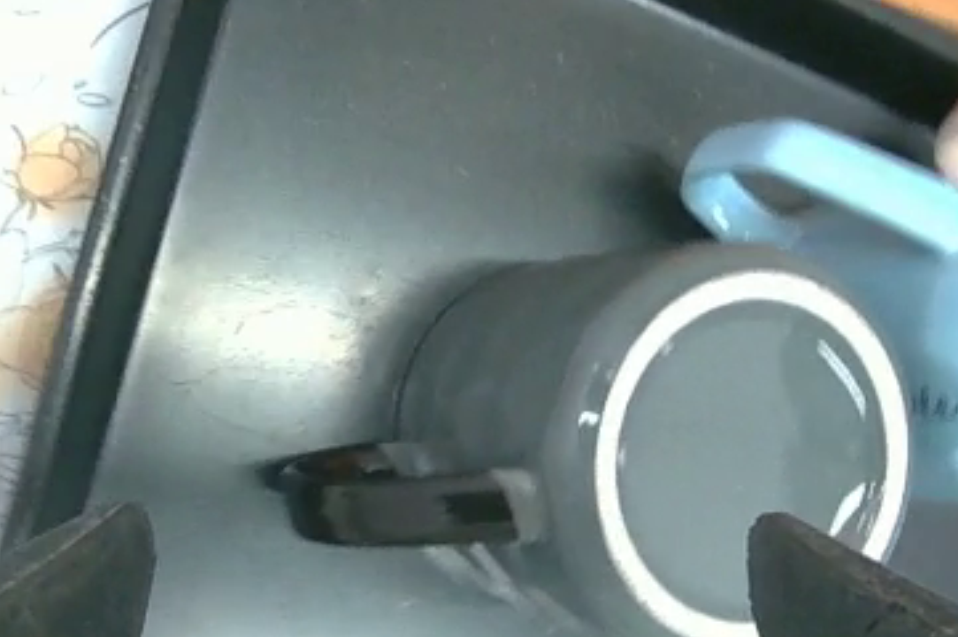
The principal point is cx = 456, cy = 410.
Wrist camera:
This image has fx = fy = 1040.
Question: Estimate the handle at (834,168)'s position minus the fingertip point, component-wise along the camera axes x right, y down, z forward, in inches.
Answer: (3.3, -2.8, 3.0)

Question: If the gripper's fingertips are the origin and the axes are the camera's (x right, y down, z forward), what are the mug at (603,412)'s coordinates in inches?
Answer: (1.1, -0.7, 1.4)

